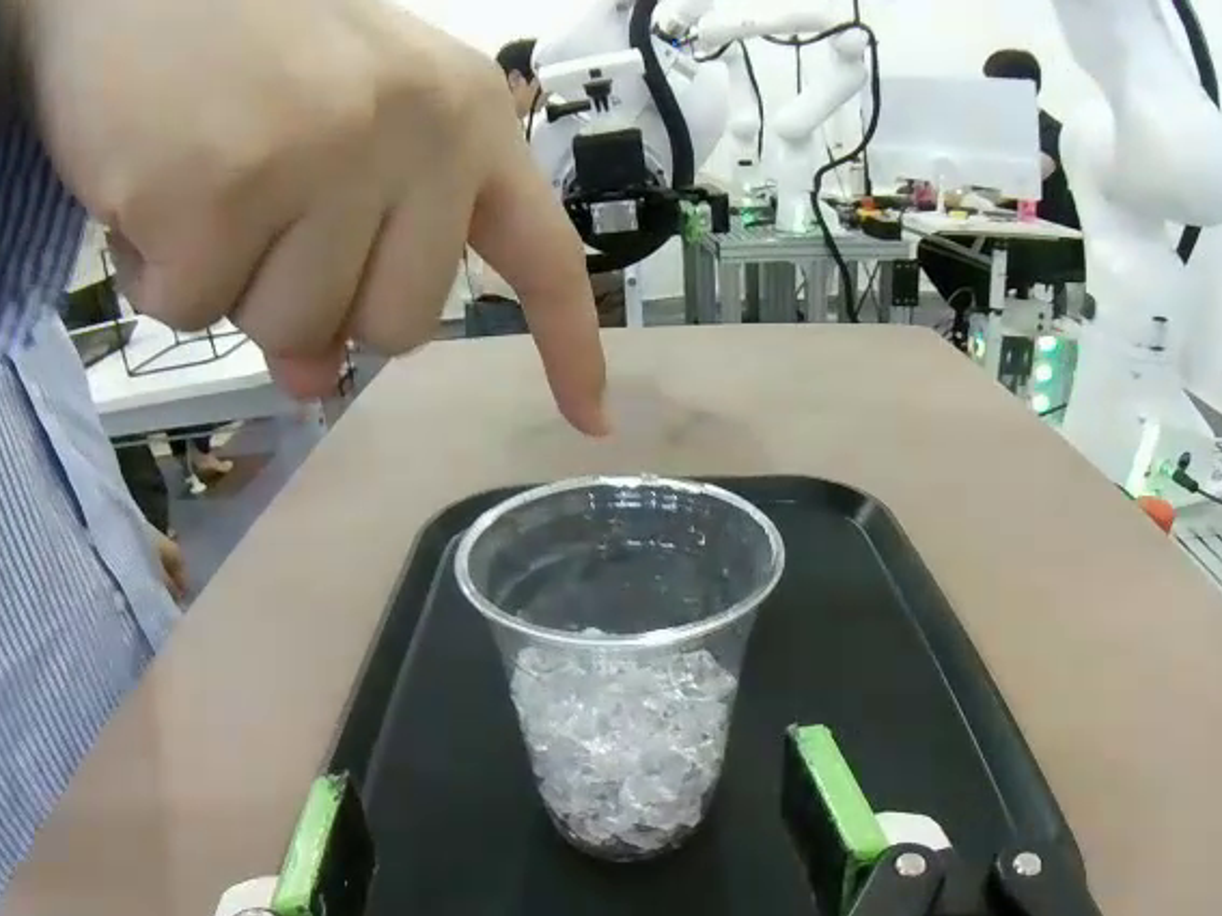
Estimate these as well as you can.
how long is the thing, the iced cup
(A) 3.9 cm
(B) 6.6 cm
(C) 11.3 cm
Answer: C
Depth to the iced cup, please.
(A) 26.0 cm
(B) 14.3 cm
Answer: A
